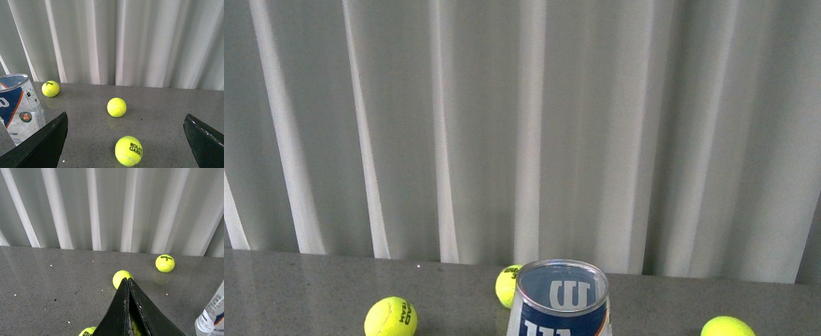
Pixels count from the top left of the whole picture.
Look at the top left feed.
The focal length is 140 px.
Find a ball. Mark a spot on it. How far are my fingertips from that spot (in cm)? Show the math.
Where the fingertips would meet: pixel (123, 117), depth ≈ 10.0 cm
Ball: pixel (129, 151), depth ≈ 31.1 cm
Ahead = object depth − fingertip depth = 31.1 − 10.0 = 21.1 cm
Right of the fingertips ≈ 3.0 cm
Down from the fingertips ≈ 12.4 cm
Total distance = √(ahead² + right² + down²) = √(21.1² + 3.0² + 12.4²) = 24.7 cm
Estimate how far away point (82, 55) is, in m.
0.672
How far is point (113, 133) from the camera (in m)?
0.433
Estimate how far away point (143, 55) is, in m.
0.652
